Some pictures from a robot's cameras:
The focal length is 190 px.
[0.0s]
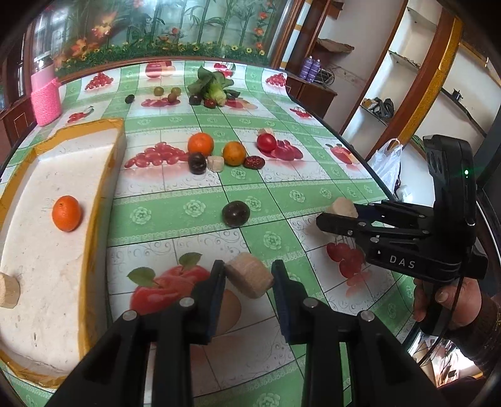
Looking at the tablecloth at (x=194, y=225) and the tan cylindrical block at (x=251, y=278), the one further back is the tablecloth.
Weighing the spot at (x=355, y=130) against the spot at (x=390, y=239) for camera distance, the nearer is the spot at (x=390, y=239).
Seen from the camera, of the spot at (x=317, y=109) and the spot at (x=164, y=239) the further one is the spot at (x=317, y=109).
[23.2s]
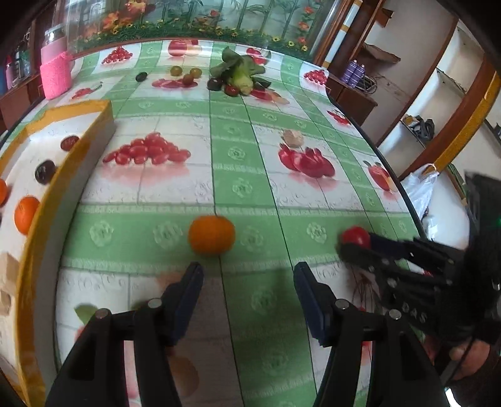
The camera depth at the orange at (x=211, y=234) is 117 millimeters.
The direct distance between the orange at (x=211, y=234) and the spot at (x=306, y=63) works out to 557 millimeters.
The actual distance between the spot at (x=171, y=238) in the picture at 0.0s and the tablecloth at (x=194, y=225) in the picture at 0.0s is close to 26 millimeters.
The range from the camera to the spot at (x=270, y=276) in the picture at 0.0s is 105 millimeters.
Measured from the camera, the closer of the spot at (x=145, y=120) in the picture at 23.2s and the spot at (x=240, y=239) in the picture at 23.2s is the spot at (x=240, y=239) in the picture at 23.2s.
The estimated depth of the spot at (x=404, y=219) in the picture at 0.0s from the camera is 152 millimeters.
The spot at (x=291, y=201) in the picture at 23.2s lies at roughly 188 millimeters from the camera.
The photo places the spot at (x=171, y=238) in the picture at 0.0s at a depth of 166 millimeters.
